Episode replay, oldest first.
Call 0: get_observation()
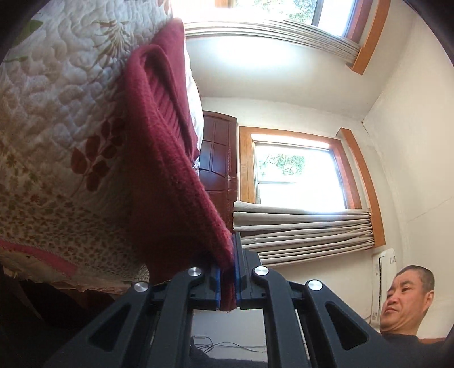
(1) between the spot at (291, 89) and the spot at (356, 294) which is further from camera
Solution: the spot at (291, 89)
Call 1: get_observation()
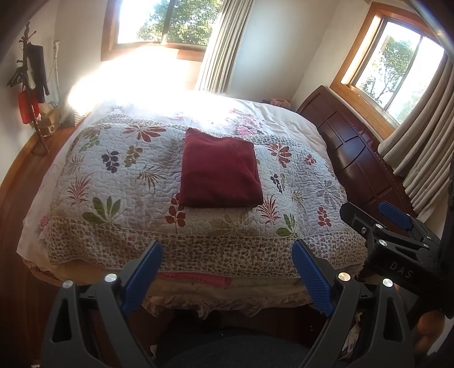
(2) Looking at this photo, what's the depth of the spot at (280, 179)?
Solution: 70 cm.
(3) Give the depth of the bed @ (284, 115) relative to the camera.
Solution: Looks like 134 cm.
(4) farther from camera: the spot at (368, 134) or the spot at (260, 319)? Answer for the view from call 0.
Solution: The spot at (368, 134) is deeper.
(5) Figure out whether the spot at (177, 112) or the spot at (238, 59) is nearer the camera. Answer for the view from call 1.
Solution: The spot at (177, 112) is closer to the camera.
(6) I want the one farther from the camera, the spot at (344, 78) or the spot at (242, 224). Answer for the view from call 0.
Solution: My answer is the spot at (344, 78).
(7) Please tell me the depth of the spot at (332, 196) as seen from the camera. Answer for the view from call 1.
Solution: Roughly 71 cm from the viewpoint.
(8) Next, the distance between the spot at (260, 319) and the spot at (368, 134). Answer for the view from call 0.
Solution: Estimated: 318 cm.
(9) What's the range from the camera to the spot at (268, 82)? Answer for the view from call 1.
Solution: It's about 191 cm away.
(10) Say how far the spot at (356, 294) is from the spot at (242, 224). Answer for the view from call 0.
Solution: Approximately 151 cm.
